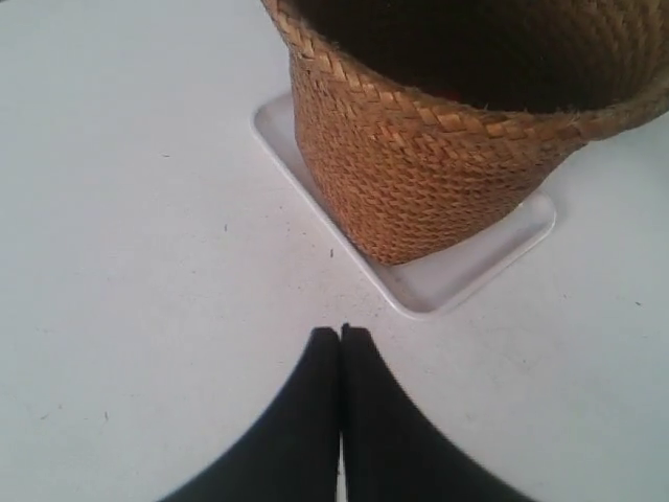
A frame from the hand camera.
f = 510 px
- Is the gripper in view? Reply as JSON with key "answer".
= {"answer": "yes"}
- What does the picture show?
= A brown woven basket sits on a white tray on a pale surface, with a dark gripper at the bottom edge of the view.
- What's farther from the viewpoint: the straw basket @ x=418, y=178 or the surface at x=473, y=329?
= surface at x=473, y=329
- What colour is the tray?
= The tray is white.
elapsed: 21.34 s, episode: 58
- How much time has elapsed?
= 21.34 s
